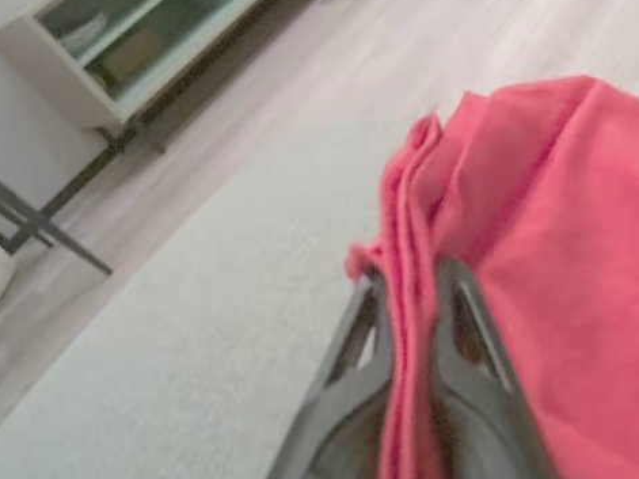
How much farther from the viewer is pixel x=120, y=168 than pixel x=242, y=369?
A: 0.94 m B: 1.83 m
B
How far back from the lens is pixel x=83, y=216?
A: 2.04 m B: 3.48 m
A
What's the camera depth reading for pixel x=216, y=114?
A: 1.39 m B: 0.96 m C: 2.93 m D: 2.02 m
D
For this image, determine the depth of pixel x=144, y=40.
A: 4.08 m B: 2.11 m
B
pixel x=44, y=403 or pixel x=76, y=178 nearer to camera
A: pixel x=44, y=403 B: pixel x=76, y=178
A
